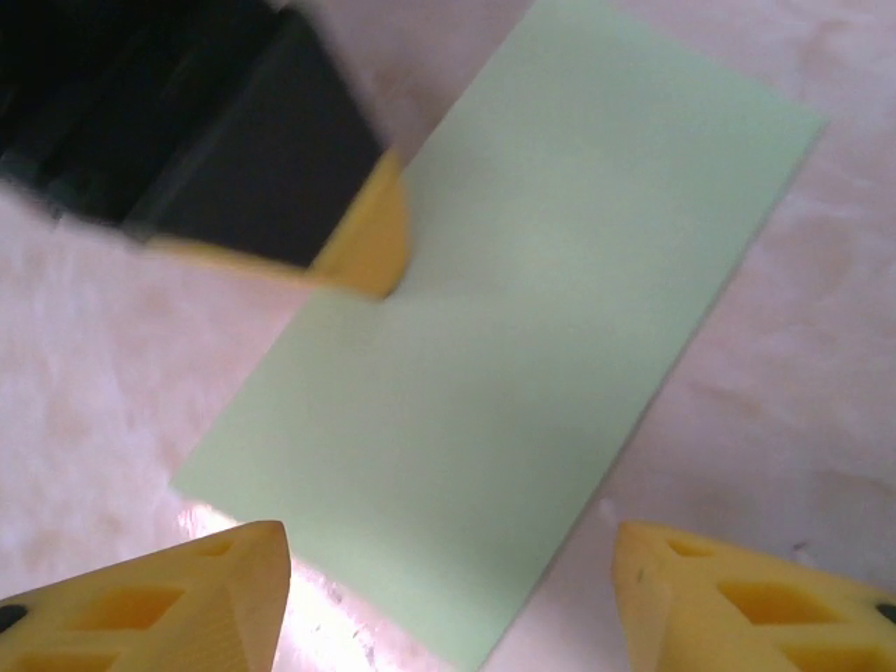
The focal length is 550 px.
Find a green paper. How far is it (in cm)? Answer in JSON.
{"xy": [430, 433], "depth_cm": 17.2}
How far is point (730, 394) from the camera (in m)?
0.157
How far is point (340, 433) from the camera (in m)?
0.177
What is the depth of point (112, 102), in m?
0.101
